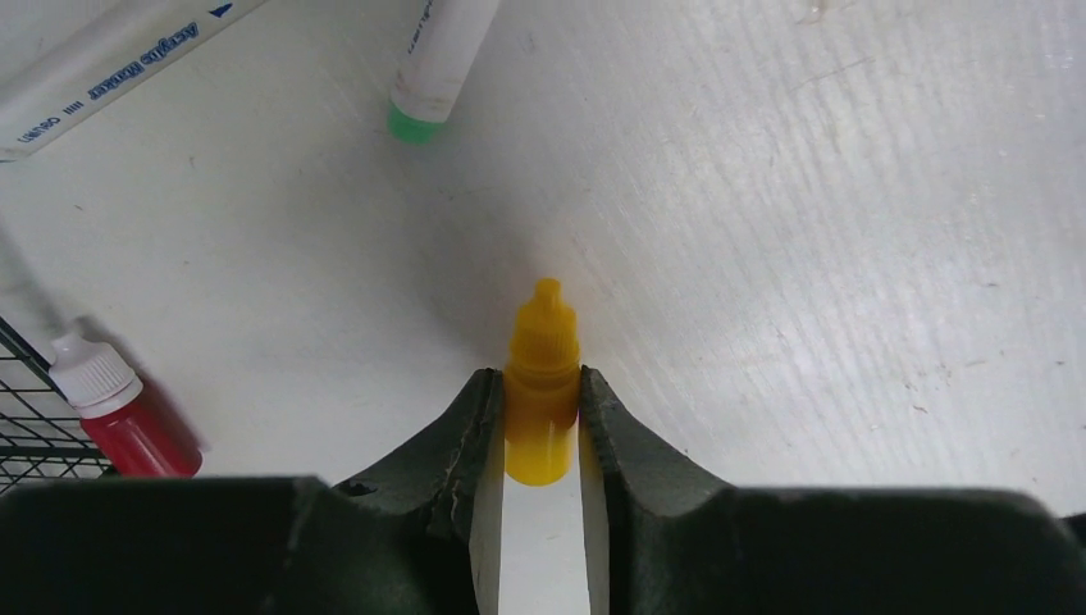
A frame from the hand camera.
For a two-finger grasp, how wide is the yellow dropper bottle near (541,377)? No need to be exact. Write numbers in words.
eighteen millimetres
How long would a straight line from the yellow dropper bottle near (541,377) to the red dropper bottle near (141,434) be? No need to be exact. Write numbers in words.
one hundred thirty-three millimetres
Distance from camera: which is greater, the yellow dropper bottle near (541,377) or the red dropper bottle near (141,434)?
the red dropper bottle
